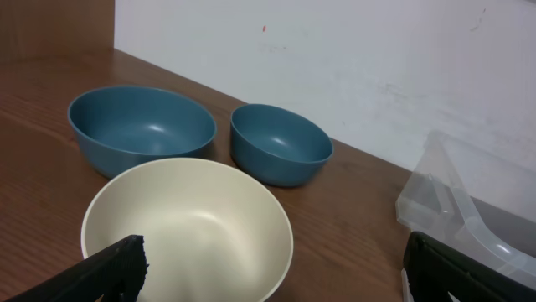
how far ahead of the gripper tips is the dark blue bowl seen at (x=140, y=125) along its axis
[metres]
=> Around 0.307 metres forward.
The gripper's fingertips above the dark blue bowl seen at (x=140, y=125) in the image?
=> No.
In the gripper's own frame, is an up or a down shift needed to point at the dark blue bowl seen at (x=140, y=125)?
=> Shift down.
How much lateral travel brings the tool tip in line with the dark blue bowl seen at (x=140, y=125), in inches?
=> That's 7.6 inches left.
